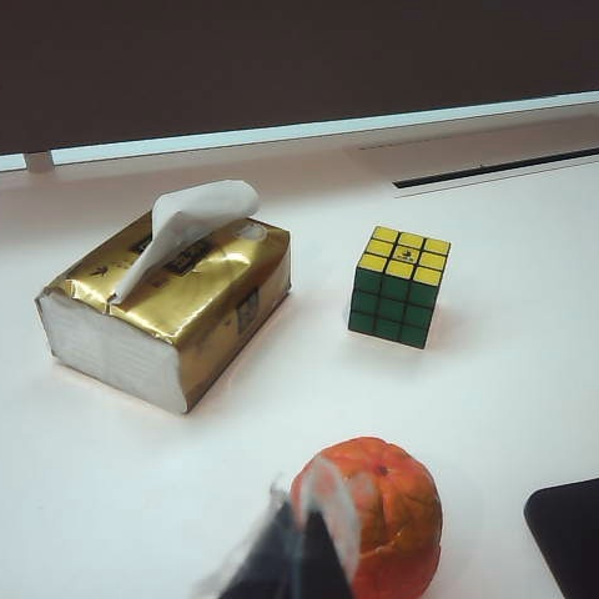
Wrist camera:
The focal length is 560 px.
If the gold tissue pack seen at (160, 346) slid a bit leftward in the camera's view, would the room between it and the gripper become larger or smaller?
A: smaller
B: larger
B
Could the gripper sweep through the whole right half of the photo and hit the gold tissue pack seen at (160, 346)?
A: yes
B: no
B
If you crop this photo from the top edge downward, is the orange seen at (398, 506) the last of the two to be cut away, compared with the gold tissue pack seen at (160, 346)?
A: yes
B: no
A
